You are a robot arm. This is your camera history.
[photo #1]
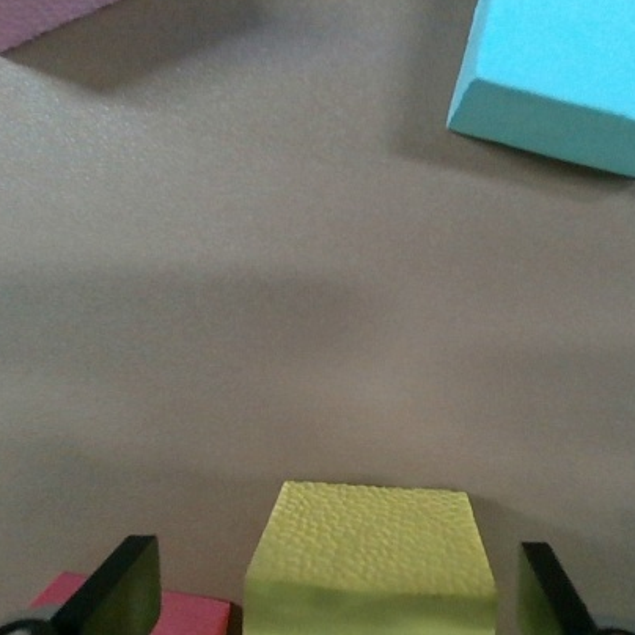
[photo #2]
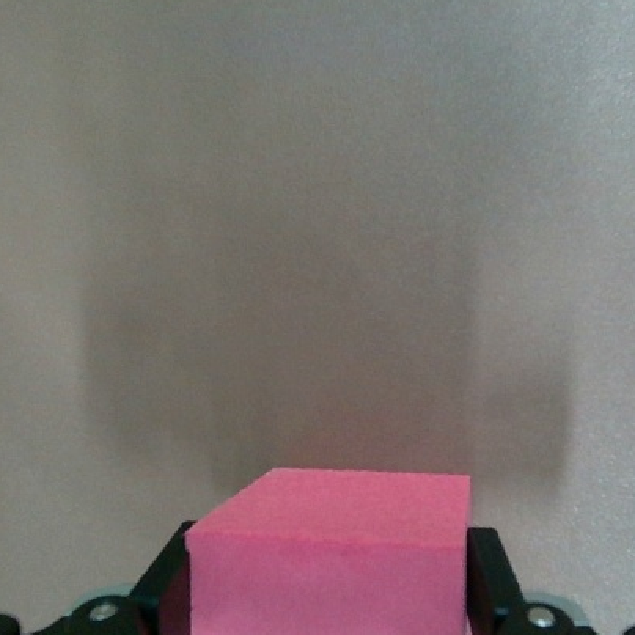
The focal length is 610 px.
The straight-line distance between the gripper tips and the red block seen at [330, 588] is 0.036 meters.
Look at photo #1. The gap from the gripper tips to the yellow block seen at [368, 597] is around 0.030 meters.
